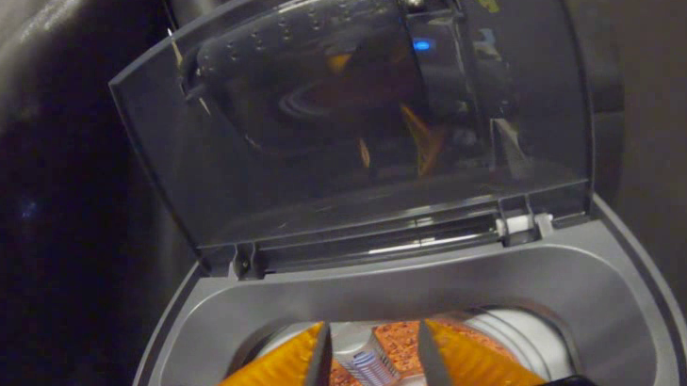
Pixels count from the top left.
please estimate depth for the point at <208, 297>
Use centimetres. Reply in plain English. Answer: Close to 24.1cm.
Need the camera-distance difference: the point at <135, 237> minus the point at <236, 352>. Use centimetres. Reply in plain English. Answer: About 5.4cm further away.
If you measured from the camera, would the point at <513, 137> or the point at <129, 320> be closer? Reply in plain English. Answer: The point at <513, 137>, it seems.
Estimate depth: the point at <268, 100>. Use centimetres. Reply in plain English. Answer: I'd estimate 18.6cm.
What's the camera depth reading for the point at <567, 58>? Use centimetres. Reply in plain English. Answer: Roughly 14.1cm.
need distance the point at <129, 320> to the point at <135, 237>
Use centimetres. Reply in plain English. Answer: It comes to 11.1cm.
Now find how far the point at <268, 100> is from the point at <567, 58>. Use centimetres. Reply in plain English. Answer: Somewhere around 19.7cm.
